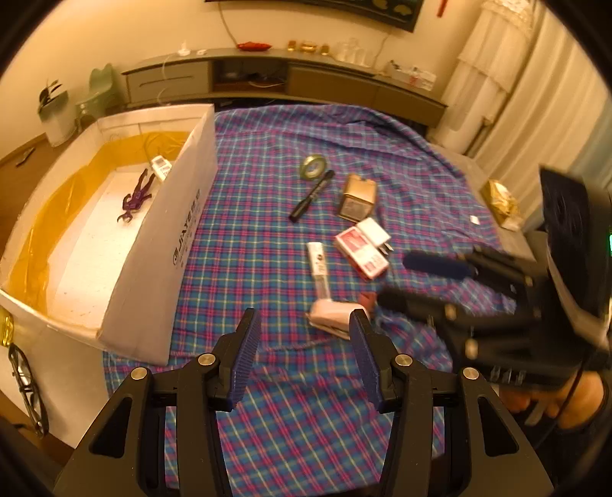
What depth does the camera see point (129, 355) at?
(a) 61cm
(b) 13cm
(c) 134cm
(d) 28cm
b
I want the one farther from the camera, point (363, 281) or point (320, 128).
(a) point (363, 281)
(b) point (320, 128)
b
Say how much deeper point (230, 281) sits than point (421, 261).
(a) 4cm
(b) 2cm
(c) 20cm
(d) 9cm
d
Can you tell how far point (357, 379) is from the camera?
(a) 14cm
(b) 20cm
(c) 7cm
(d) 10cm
b
